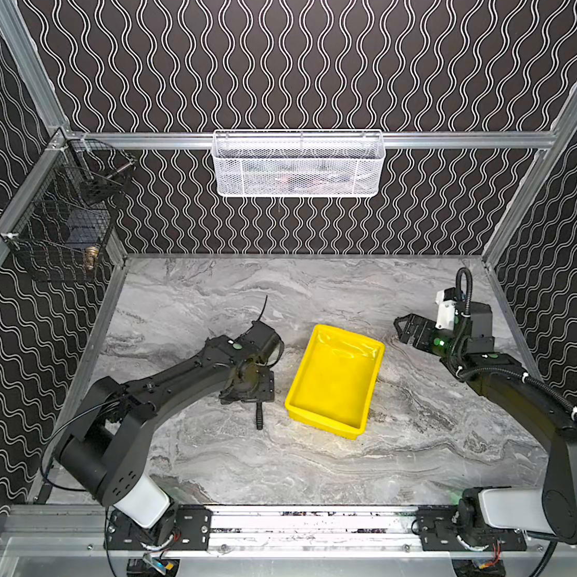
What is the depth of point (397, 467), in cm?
83.8
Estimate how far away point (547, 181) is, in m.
1.005
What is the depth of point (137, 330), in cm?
106.1
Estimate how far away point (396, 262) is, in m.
1.218
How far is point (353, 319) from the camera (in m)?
1.084
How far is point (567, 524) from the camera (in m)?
0.449
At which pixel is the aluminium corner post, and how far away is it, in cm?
(549, 159), 97.2 cm
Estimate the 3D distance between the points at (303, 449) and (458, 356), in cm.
39.4
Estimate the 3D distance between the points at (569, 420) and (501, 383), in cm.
11.7
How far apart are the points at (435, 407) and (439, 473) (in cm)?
15.1
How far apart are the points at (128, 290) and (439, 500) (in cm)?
96.5
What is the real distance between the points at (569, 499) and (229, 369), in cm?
45.8
